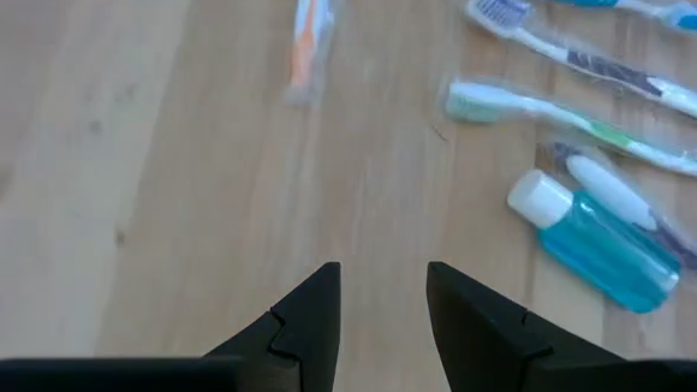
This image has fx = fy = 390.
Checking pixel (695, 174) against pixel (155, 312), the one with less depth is pixel (155, 312).
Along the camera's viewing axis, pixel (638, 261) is 187 mm out.
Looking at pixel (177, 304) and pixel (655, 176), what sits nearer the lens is pixel (177, 304).
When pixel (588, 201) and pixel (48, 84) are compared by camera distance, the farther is pixel (588, 201).
